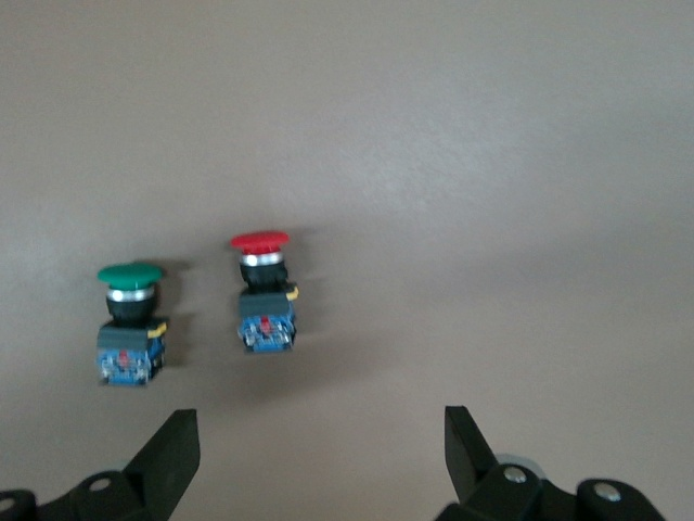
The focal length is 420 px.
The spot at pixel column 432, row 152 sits 11.7 in from the camera.
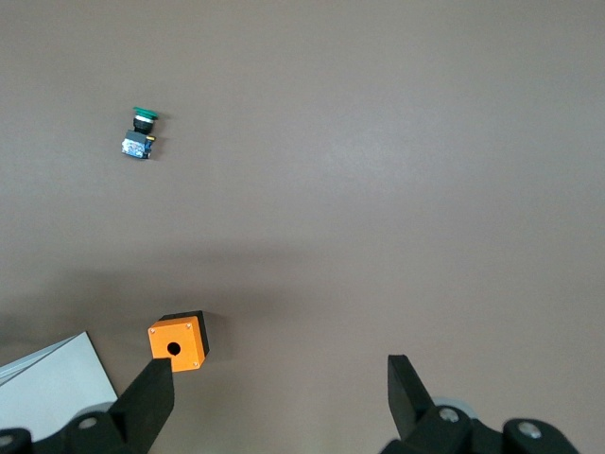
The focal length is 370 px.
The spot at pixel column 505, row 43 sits 23.4 in from the camera.
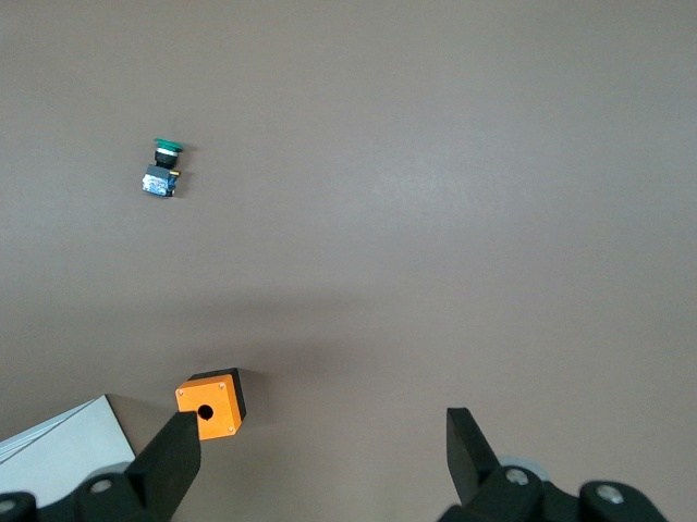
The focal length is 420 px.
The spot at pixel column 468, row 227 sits 24.6 in from the camera.
